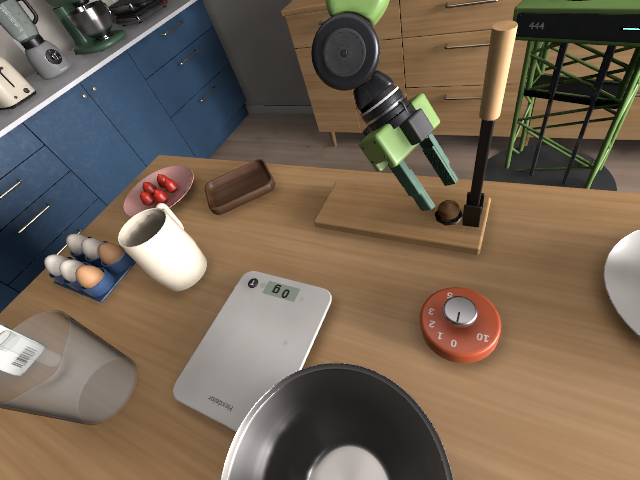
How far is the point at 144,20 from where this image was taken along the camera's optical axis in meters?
2.193

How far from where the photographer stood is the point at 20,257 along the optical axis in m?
1.657

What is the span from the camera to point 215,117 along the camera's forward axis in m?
2.595

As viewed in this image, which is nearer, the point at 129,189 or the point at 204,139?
the point at 129,189

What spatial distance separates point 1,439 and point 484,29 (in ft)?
6.230

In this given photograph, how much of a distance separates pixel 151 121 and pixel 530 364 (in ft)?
7.706

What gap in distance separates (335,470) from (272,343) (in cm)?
17.3

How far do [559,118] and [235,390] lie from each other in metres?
1.813

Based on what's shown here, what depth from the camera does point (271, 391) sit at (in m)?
0.361

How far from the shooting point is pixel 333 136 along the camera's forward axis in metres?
2.274

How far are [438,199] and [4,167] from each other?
6.285ft

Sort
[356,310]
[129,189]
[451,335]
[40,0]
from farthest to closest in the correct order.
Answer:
[40,0] > [129,189] > [356,310] > [451,335]

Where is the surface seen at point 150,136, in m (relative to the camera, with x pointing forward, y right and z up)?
(2.152, -1.068, 0.652)

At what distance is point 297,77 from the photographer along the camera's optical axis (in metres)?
2.507

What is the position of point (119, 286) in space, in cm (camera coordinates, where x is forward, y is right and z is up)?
(66.9, -39.3, -9.1)

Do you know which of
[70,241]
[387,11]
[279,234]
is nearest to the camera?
[279,234]

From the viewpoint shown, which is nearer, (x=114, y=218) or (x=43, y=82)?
(x=114, y=218)

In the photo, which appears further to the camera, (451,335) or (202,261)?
(202,261)

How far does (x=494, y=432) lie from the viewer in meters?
0.370

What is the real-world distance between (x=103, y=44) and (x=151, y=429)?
2.230 metres

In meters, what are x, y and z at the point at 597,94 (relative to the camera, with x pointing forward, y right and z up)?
(1.056, 0.858, 0.450)

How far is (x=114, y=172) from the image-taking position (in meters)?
1.990

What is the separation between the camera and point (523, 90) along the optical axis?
120.3 centimetres
